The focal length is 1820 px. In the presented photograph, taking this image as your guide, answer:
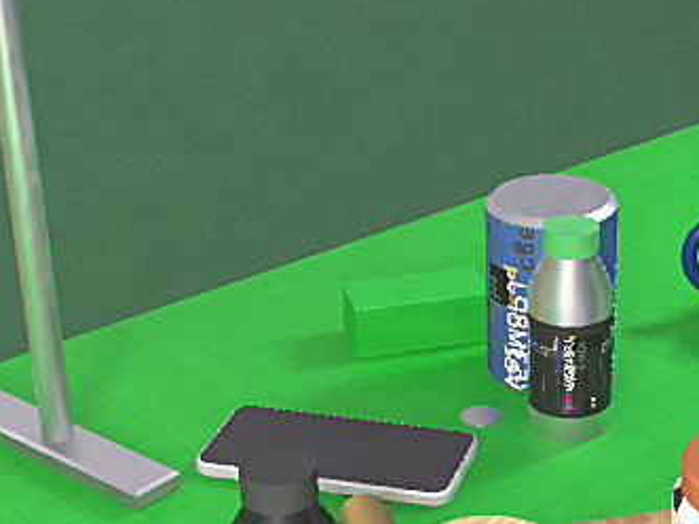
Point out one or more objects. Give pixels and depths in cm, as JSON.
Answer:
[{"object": "phone", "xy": [349, 453], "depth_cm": 96.5}, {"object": "bottle", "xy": [571, 334], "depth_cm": 95.3}]

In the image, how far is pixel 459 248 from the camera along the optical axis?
4.017 feet

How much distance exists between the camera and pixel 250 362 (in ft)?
3.56

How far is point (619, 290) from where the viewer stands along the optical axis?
3.782ft

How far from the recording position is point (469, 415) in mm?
1009

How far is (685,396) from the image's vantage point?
1022 mm

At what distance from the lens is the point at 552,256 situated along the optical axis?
3.113 ft

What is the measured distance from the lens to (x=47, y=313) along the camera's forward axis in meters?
0.95
